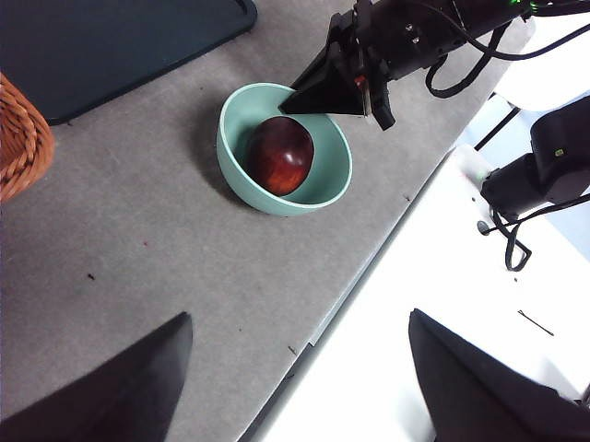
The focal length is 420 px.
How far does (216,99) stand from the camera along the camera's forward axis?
39.7cm

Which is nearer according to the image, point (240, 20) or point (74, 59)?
point (74, 59)

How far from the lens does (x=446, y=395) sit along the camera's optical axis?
9.6 centimetres

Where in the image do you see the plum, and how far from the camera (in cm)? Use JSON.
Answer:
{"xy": [278, 153], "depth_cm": 33.0}

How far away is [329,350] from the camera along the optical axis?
1.162 feet

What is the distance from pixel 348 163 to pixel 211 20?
21.1cm

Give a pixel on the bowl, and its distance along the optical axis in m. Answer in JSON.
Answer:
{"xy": [324, 189], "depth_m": 0.371}

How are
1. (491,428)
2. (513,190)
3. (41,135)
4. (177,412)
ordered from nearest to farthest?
(491,428), (41,135), (177,412), (513,190)

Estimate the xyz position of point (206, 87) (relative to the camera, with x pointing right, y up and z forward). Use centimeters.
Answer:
(-9.1, 12.7, 39.6)

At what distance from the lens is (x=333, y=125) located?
1.233 ft

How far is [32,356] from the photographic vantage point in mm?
259

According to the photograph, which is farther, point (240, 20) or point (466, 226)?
point (466, 226)

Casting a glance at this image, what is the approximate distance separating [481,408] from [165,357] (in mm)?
71

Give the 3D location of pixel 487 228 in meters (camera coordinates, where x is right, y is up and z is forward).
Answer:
(0.224, -0.009, 0.510)

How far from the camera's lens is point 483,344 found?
437 mm

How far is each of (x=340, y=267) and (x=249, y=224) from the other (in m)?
0.10

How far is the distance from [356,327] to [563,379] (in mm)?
277

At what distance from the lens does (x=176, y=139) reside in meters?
0.36

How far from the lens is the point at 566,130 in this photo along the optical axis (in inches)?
16.60
